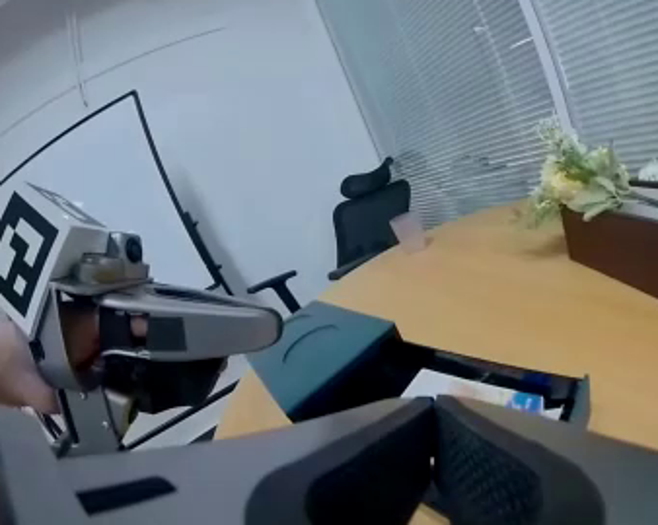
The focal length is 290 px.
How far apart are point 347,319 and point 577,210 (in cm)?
33.2

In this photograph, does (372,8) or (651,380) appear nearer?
(651,380)

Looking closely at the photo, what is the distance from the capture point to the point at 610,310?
223 mm

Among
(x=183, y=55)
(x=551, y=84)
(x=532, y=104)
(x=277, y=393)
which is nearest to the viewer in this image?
(x=277, y=393)

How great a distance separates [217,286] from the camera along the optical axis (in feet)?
4.58

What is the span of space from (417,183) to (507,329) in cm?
121.5

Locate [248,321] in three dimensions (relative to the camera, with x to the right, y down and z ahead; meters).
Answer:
(-0.047, 0.034, 0.176)

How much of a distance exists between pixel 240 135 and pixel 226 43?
529mm

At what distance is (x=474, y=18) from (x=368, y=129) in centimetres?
92.0

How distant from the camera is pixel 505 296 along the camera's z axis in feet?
1.20

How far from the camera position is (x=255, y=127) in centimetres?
152.7

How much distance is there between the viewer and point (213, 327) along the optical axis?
0.549ft

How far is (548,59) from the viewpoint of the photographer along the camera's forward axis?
51.1cm

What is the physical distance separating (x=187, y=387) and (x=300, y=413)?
121mm

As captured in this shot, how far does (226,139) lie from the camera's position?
1515mm

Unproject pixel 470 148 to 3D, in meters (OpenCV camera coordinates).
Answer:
(0.504, -0.433, 0.958)

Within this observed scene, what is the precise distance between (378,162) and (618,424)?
5.418ft

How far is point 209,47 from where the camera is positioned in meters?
1.42

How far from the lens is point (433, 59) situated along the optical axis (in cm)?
90.6

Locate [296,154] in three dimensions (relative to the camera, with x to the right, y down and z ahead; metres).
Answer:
(-0.189, -0.572, 1.574)

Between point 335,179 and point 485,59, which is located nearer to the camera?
point 485,59

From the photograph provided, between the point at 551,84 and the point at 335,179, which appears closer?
the point at 551,84

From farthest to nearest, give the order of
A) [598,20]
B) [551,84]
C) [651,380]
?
[551,84] > [598,20] > [651,380]
